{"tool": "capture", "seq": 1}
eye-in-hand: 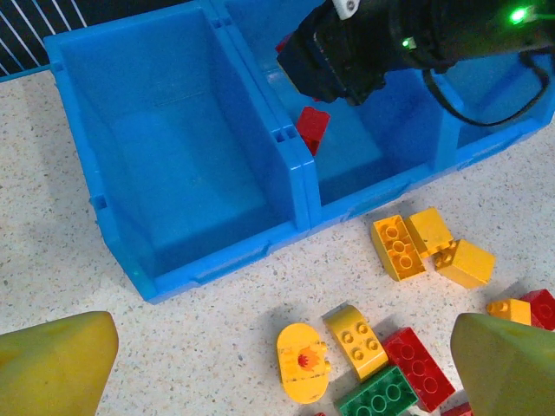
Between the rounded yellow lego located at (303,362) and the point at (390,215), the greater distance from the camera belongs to the point at (390,215).
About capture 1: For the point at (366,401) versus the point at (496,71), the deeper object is the point at (496,71).
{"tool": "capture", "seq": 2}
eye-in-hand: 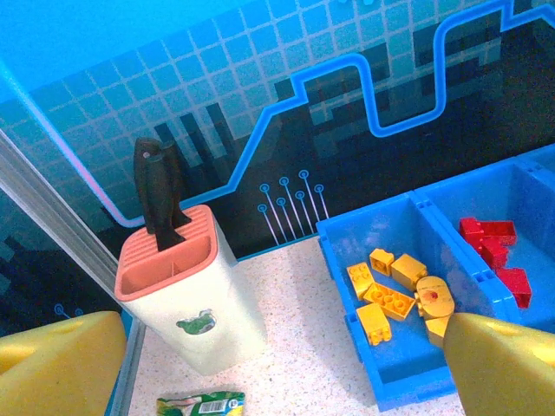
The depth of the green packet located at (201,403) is 44.4 centimeters.
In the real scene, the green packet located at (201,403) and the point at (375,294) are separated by 28.0 centimeters, point to point.
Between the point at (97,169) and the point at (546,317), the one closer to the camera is the point at (546,317).
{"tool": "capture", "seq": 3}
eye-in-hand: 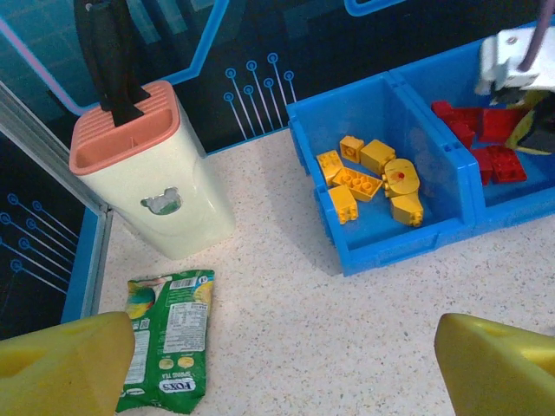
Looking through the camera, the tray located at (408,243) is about 36.9 centimeters away.
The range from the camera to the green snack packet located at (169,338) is 40.1 centimeters.
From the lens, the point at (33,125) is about 53.6 centimeters away.
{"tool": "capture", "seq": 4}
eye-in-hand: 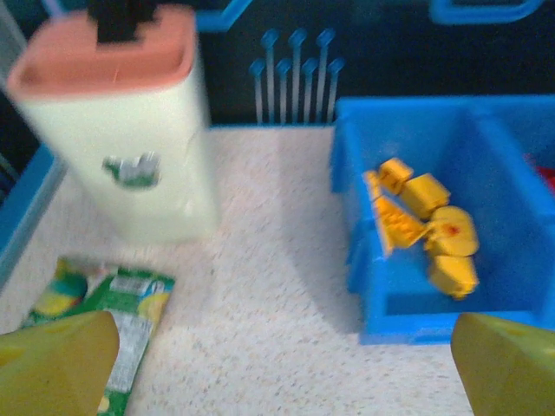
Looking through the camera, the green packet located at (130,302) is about 31.6 centimeters away.
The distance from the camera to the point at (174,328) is 32.7 centimeters.
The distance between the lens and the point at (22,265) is 37.3 centimeters.
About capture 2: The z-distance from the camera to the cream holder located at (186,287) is 38.5 centimeters.
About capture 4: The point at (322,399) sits 28.6 centimeters from the camera.
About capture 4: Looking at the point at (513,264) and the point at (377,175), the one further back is the point at (377,175).
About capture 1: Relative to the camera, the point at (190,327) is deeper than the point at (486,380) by 23.7 centimeters.
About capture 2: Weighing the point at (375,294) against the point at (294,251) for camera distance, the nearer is the point at (375,294).
